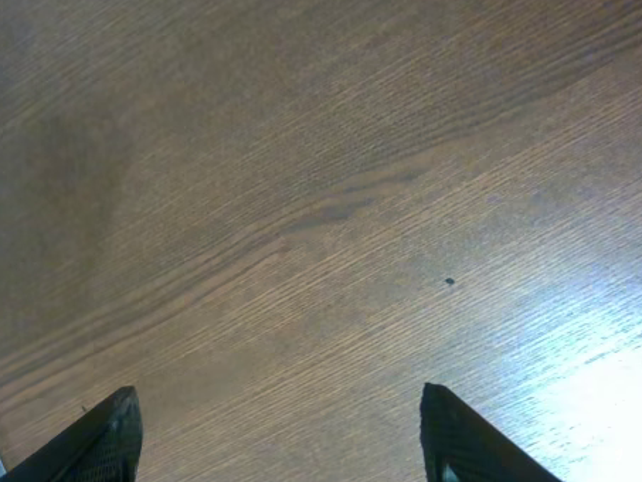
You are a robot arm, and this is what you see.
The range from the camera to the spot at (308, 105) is 30.8 cm.
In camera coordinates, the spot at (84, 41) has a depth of 31.4 cm.
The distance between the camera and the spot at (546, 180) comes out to 30.3 cm.
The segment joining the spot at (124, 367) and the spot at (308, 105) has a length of 21.7 cm.
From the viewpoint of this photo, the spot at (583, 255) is 30.1 cm away.
